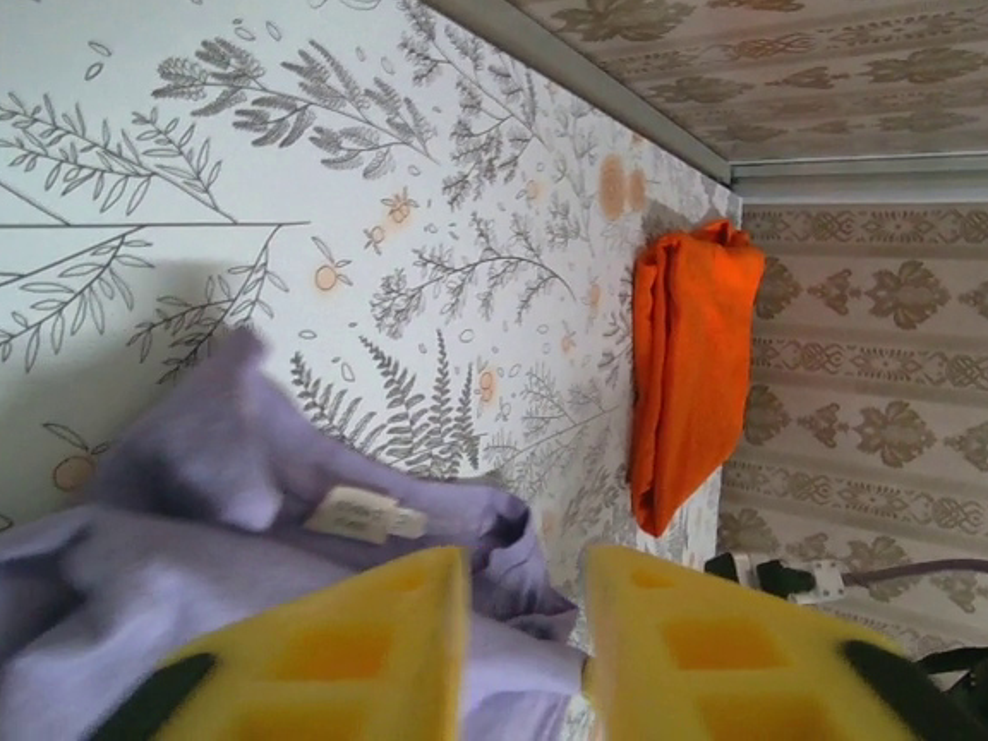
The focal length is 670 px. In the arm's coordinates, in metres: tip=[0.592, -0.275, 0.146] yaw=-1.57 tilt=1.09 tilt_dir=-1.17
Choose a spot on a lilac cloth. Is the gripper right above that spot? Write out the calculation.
Lilac cloth: at (187, 542)
Spot straight below the gripper: (79, 461)
Gap right in the picture ≈ 0.015 m
Gap up in the picture ≈ -0.021 m
Picture right, in the arm's axes = (cos(yaw), sin(yaw)) = (cos(-1.57), sin(-1.57)) = (0.001, -1.000)
Picture up, in the arm's axes = (-sin(yaw), cos(yaw)) = (1.000, 0.001)
Move = gap right × picture right + gap up × picture up = 0.015 × (0.001, -1.000) + (-0.021) × (1.000, 0.001) = (-0.021, -0.015) m
New position = tip + move = (0.592, -0.275) + (-0.021, -0.015) = (0.571, -0.290) m
Length of the move = √((-0.021)² + (-0.015)²) = 0.026 m
Lined up (within 0.02 m)? 0.026 ≥ 0.02, so no
